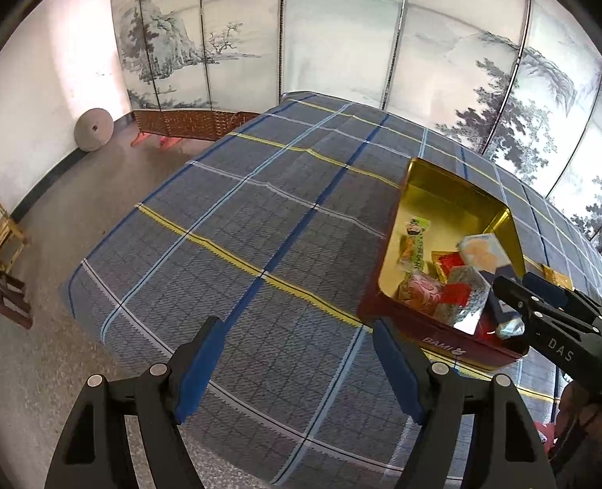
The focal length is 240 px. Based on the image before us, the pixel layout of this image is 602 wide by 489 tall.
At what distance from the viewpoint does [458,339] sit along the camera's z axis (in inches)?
5.87

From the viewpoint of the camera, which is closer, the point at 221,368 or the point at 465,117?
the point at 221,368

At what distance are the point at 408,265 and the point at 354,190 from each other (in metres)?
0.127

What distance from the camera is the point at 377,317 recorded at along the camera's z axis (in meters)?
0.181

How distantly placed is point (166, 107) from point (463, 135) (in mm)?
1794

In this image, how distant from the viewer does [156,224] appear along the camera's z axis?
254 millimetres

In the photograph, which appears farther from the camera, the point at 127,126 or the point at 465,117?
the point at 127,126

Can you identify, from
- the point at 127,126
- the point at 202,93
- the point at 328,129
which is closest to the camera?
the point at 328,129

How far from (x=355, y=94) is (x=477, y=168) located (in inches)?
28.72

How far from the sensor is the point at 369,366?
0.571 ft

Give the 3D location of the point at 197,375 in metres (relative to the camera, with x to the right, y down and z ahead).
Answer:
(-0.037, 0.046, 0.071)

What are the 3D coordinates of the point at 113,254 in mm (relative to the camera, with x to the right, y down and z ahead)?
(-220, 9, 222)

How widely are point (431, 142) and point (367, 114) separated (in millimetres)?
164

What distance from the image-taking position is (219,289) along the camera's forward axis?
209 mm

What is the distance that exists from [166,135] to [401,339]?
6.666 feet

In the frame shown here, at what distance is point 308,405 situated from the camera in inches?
6.01

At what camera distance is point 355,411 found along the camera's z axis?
5.90 inches

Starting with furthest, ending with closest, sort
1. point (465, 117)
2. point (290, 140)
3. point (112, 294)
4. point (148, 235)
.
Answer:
point (465, 117) > point (290, 140) > point (148, 235) > point (112, 294)

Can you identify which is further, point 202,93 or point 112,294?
point 202,93

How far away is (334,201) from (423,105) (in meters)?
0.895

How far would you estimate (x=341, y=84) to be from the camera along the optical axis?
0.903 meters

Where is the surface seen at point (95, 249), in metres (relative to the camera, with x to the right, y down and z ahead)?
(-0.258, 0.003, 0.222)

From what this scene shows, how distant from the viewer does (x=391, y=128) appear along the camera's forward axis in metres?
0.465
